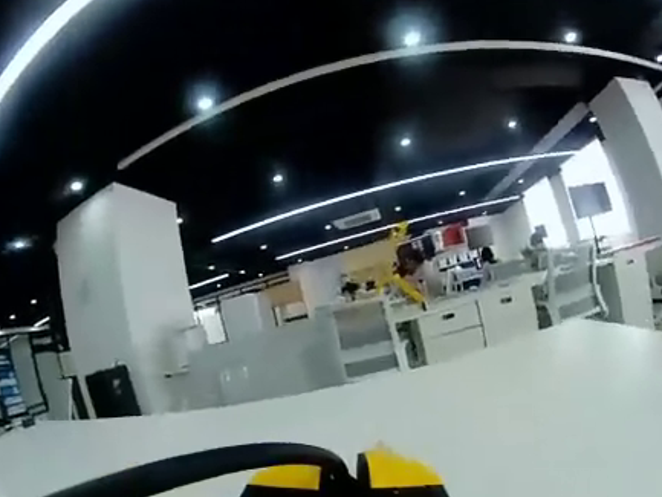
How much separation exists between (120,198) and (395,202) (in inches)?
151.13

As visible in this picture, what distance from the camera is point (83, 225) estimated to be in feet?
8.283

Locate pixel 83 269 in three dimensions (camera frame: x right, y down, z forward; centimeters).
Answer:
(-240.1, 10.4, 246.2)

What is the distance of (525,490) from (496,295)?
1960 millimetres

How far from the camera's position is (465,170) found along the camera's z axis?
4865 mm

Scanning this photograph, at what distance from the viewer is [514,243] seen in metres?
5.044

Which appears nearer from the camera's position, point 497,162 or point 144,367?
point 144,367

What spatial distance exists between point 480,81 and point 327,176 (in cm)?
255.0

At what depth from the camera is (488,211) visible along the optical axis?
5.327m

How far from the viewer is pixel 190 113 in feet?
8.800

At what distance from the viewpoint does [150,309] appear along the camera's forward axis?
103.85 inches

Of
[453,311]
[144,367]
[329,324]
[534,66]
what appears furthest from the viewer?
[534,66]

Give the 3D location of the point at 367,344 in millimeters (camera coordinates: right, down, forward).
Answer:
(232, 608, 1972)

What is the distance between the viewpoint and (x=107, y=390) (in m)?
1.861

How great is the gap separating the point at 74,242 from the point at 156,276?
1.019m

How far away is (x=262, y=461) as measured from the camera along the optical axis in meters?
0.075

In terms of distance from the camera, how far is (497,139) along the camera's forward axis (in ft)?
14.308

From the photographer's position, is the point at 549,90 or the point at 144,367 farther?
the point at 549,90

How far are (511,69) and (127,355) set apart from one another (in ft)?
15.229

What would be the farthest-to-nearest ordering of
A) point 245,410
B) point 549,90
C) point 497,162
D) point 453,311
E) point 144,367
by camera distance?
point 497,162, point 549,90, point 144,367, point 453,311, point 245,410

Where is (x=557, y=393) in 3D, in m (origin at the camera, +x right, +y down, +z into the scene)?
(0.294, 0.177, 0.311)

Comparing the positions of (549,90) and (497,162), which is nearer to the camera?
(549,90)

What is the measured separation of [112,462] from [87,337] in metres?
2.761
